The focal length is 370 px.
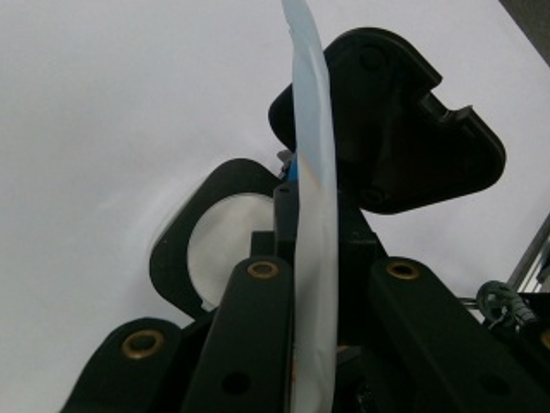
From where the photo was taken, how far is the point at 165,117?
0.239 metres

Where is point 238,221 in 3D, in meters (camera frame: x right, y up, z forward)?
(-0.017, -0.007, 0.173)

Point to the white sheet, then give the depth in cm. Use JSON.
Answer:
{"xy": [36, 129], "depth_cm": 21.5}

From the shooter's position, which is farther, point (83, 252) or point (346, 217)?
point (83, 252)

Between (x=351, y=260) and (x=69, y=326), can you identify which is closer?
(x=351, y=260)

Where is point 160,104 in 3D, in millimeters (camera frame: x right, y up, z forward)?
(-73, 66, 238)

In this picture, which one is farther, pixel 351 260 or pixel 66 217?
pixel 66 217

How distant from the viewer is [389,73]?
0.114m

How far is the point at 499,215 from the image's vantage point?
1.078 feet

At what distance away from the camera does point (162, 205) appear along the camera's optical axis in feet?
0.776

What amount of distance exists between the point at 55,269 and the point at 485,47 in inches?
14.89

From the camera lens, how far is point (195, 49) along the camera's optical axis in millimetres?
247

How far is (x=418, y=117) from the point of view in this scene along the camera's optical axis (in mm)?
121

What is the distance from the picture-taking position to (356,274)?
85mm

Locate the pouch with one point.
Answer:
(313,172)

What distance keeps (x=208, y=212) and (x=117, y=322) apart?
11.2 centimetres

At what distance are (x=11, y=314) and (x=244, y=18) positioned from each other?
0.236m

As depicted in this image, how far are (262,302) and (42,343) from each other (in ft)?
0.671

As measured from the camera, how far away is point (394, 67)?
0.112 meters
